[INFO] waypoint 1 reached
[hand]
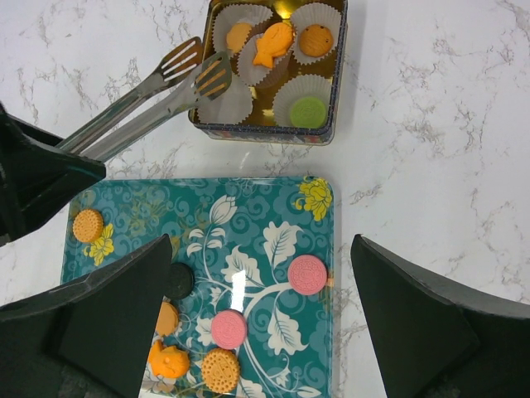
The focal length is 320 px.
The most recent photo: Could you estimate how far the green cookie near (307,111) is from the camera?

about 0.39 m

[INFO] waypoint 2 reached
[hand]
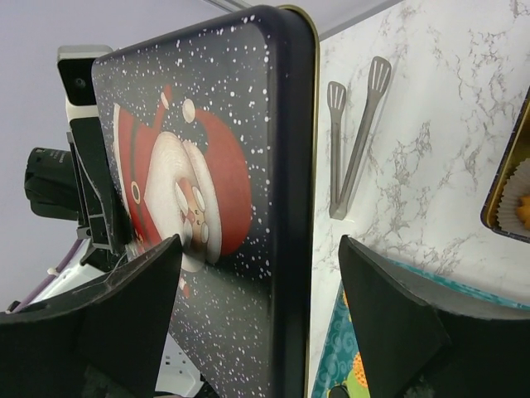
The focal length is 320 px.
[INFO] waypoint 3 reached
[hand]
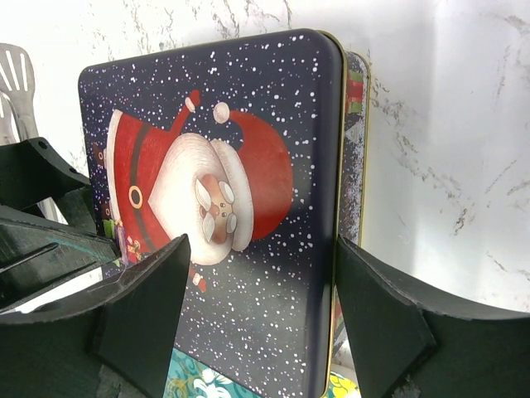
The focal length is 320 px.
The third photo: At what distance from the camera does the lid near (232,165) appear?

about 0.14 m

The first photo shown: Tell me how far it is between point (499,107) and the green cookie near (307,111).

about 0.21 m

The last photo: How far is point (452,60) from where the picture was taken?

about 0.14 m

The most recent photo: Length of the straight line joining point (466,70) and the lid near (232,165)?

about 0.11 m

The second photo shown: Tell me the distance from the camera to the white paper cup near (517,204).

about 0.30 m

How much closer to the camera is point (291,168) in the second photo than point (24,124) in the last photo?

0.31 m

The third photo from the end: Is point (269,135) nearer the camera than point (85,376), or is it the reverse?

point (85,376)

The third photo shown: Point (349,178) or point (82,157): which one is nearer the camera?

point (349,178)

